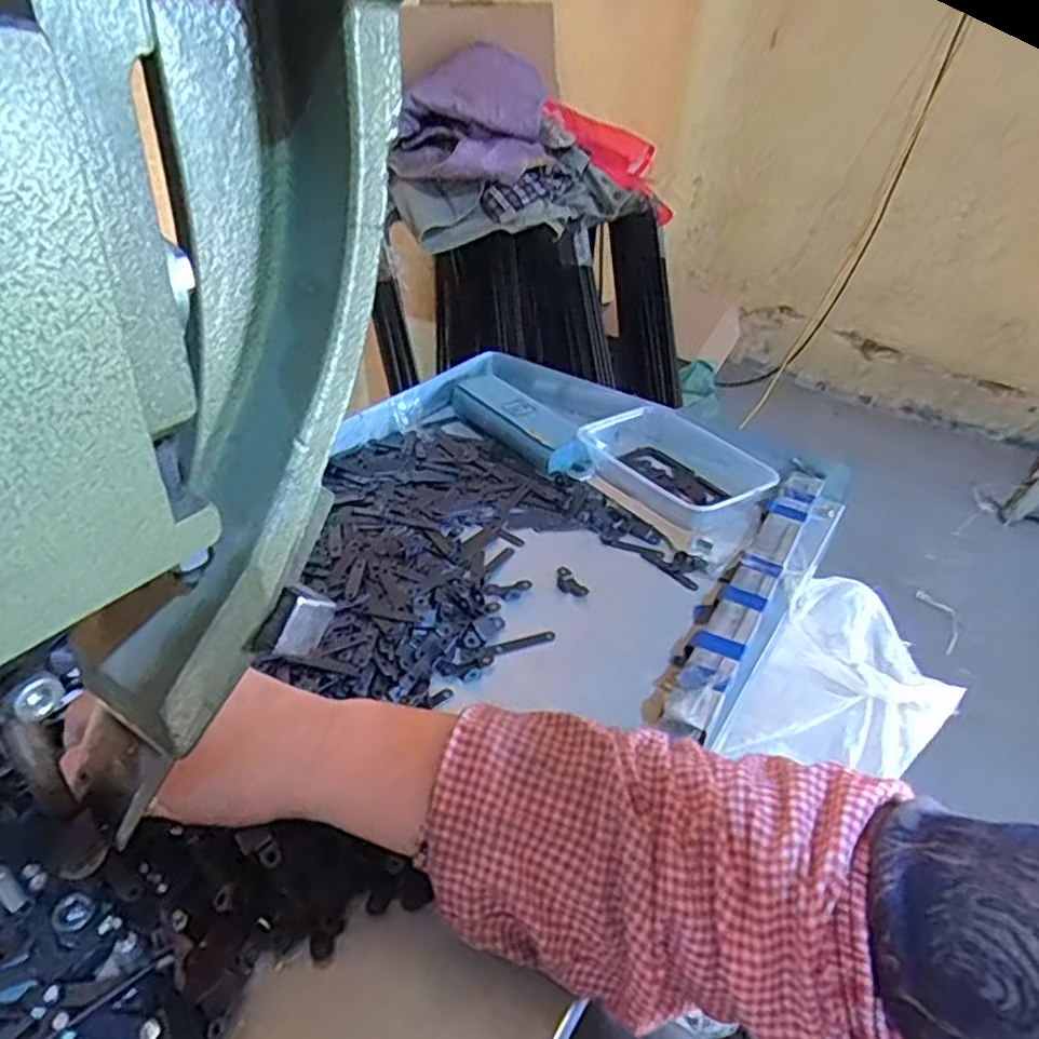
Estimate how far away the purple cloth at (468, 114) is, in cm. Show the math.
Edges: (390, 155), (547, 155)
Physical size ≈ 28.6 cm
Size in pixels = 547 − 390 = 157 px
Focal length ≈ 740 px
Distance = focal length × physical size / size in pixels = 740 × 28.6 / 157 = 134.8 cm
